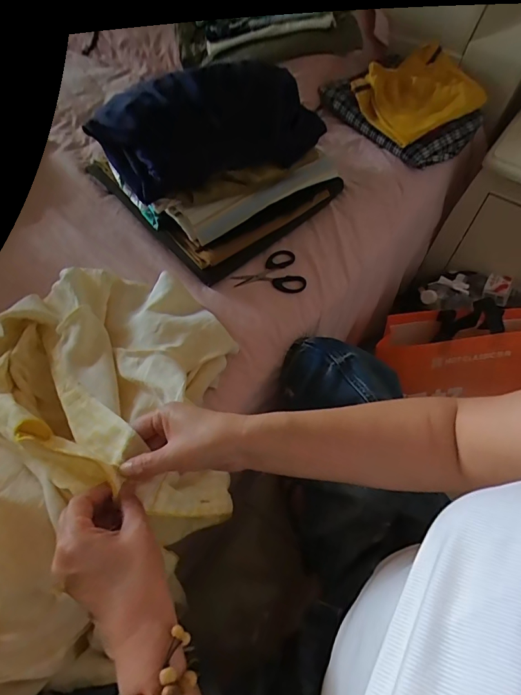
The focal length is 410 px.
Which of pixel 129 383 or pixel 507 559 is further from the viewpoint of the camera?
pixel 129 383

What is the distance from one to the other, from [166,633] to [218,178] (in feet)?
1.533

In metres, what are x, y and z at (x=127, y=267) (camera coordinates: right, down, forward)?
(-0.178, -0.107, 0.547)

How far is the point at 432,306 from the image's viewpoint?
84.8 cm

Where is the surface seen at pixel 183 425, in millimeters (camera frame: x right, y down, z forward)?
(-67, 68, 353)

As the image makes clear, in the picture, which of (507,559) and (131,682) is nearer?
(507,559)

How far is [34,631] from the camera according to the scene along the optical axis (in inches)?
13.97

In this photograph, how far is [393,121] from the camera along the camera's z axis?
0.715m

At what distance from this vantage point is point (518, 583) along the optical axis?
0.174 meters

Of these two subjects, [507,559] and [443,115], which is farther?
[443,115]

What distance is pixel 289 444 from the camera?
1.105 ft

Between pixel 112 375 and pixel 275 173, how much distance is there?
33.0cm

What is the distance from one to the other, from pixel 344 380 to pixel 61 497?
342mm

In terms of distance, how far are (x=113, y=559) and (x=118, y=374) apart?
0.206 meters

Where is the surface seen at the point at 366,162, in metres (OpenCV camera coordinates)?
(0.193, -0.337, 0.738)

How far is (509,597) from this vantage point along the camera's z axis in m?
0.173

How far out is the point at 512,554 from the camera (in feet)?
0.611

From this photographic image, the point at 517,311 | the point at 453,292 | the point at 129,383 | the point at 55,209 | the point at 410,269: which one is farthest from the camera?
the point at 410,269

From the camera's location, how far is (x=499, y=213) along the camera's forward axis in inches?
36.98

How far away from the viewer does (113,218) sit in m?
0.578

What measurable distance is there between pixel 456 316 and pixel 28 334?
0.723 meters

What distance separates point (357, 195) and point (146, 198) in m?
0.394

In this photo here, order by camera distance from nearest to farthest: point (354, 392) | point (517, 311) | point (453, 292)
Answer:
1. point (354, 392)
2. point (517, 311)
3. point (453, 292)
